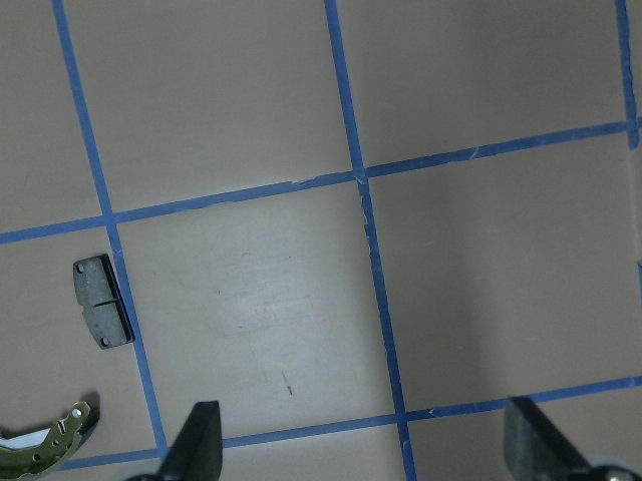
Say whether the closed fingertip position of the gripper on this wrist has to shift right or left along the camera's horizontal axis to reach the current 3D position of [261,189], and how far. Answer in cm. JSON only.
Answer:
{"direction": "left", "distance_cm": 7.0}

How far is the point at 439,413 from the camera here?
1.482 ft

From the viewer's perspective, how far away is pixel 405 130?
418 mm

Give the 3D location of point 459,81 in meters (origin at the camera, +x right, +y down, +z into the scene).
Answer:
(0.120, -0.142, 0.410)

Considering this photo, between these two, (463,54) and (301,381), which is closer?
(463,54)

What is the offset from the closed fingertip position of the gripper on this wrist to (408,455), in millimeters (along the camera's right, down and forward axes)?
(71, 153, 298)

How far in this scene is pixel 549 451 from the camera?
0.115 metres

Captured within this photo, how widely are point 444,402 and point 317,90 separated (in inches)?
12.50

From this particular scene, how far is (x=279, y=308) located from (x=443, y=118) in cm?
23.1

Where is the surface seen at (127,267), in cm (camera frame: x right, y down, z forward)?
(-18.7, 2.4, 44.5)

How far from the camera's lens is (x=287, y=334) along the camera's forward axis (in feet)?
1.468

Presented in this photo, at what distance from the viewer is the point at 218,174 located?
43.0 cm

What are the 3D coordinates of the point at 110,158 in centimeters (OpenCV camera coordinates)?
(-19.8, -7.8, 43.2)

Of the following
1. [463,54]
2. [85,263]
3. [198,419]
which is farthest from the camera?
[85,263]

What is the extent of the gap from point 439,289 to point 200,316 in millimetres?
230

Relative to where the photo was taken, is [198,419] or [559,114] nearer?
[198,419]

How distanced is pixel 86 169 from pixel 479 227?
369 millimetres

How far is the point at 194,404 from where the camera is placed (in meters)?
0.463

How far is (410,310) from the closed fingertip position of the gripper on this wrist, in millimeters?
288

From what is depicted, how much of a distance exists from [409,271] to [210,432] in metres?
0.325

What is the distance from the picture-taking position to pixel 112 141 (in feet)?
1.411

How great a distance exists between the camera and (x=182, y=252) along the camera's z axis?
441 millimetres

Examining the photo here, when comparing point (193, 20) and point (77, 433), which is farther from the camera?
point (77, 433)

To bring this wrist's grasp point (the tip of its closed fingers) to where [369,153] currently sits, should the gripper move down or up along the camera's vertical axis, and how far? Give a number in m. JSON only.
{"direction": "up", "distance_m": 0.138}

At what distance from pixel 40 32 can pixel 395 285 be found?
39.8cm

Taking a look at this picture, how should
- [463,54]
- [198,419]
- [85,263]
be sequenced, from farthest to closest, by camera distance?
[85,263] → [463,54] → [198,419]

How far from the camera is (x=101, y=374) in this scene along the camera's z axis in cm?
46.0
